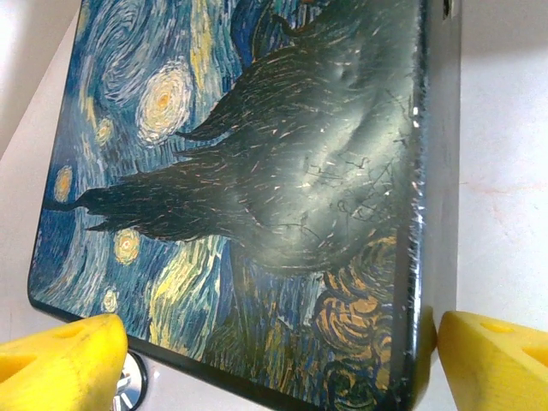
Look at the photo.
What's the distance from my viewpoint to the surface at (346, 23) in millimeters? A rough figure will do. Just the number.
88
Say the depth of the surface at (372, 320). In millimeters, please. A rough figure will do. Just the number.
72
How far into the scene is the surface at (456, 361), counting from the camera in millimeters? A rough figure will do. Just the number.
85
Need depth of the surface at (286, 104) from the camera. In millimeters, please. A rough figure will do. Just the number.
93
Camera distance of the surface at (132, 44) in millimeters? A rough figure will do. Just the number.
140
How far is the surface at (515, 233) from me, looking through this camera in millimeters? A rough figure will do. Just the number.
128
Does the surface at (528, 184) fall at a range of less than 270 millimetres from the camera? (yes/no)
yes
